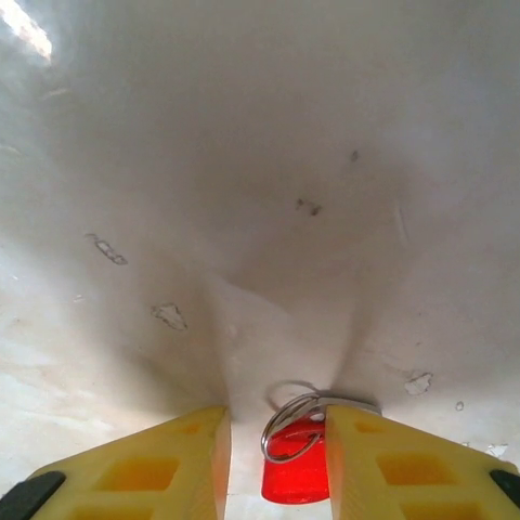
> Find the left/right offset of the red tag relative to the tips of the gripper.
Measured sideways from the fingers, the position of the red tag is 0.5 cm right.
> Estimate depth: the red tag.
Along the camera's viewing axis, the red tag is 10.9 cm out.
> Is moving up or moving down in the wrist cam view what aims the gripper at the red tag?
To point straight at the red tag, the robot's hand shifts in its camera picture down.
